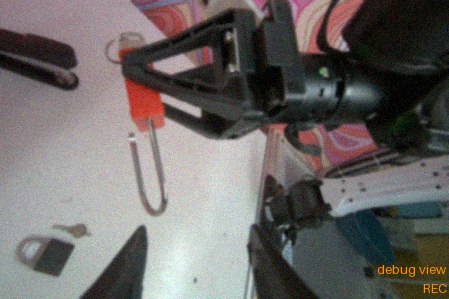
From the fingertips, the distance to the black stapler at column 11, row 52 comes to 14.4 inches.
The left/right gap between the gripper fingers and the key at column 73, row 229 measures 6.6 inches left.
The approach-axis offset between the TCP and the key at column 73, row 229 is 4.3 inches.
